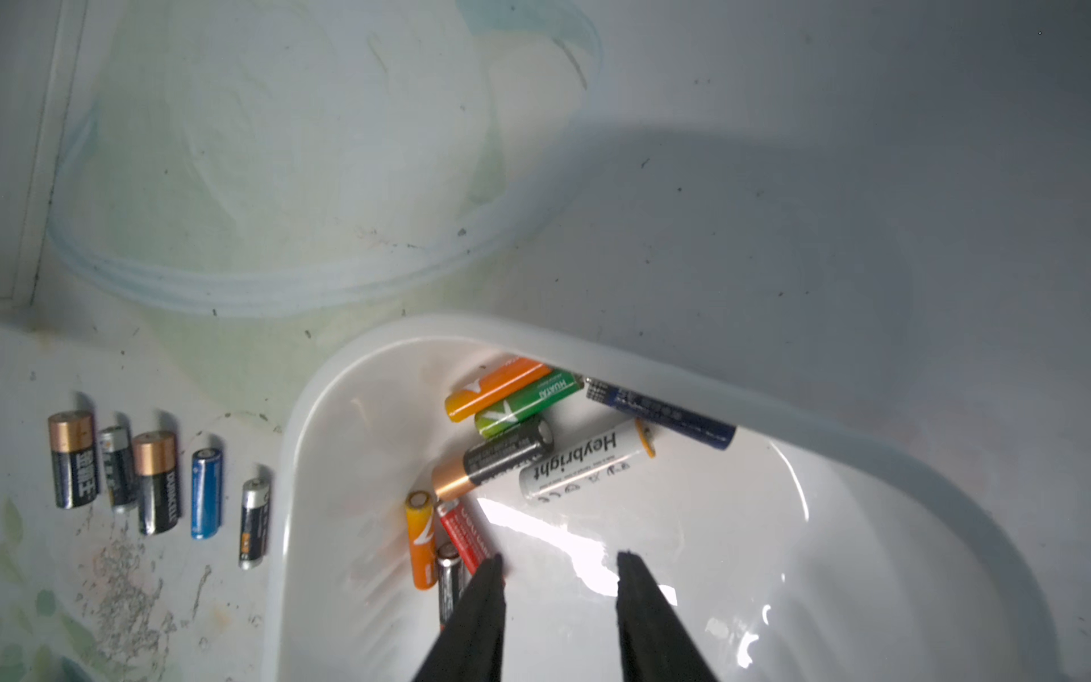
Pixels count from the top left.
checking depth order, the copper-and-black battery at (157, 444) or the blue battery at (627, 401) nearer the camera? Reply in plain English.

Between the copper-and-black battery at (157, 444) and the blue battery at (627, 401), the lens is nearest to the blue battery.

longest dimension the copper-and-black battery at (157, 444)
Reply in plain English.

At its longest, the copper-and-black battery at (157, 444) measures roughly 5.1cm.

